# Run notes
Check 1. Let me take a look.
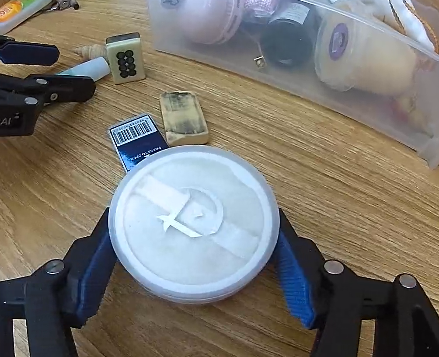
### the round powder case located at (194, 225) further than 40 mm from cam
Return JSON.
{"answer": true}

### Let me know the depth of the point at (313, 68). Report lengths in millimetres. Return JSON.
{"answer_mm": 160}

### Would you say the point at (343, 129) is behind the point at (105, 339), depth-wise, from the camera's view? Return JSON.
{"answer": true}

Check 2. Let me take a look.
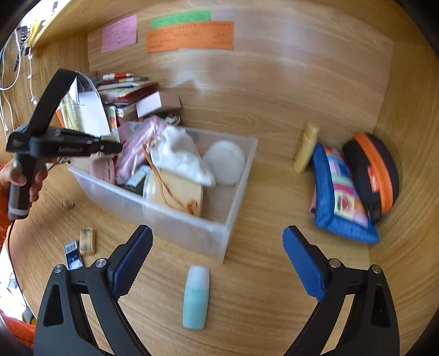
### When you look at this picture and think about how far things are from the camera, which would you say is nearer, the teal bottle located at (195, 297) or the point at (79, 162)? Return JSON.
{"answer": "teal bottle located at (195, 297)"}

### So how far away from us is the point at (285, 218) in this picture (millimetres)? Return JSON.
{"answer_mm": 237}

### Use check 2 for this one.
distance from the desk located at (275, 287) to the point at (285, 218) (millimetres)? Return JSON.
{"answer_mm": 109}

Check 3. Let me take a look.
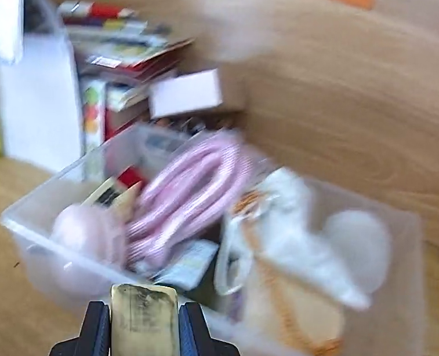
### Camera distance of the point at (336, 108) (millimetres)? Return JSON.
{"answer_mm": 351}

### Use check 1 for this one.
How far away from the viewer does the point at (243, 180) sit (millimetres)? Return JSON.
{"answer_mm": 109}

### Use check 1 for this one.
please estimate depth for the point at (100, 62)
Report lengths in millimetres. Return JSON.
{"answer_mm": 177}

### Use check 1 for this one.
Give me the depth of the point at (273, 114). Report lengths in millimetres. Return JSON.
{"answer_mm": 175}

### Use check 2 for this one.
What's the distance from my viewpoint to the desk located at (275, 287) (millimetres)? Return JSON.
{"answer_mm": 160}

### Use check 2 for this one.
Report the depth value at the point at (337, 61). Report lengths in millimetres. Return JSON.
{"answer_mm": 186}

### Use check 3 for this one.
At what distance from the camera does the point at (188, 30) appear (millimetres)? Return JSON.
{"answer_mm": 375}

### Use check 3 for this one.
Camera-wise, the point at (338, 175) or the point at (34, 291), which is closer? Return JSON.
{"answer": "point at (34, 291)"}

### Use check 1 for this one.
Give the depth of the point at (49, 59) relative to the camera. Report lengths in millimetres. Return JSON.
{"answer_mm": 181}

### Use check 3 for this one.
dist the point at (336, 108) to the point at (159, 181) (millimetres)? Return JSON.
{"answer_mm": 198}

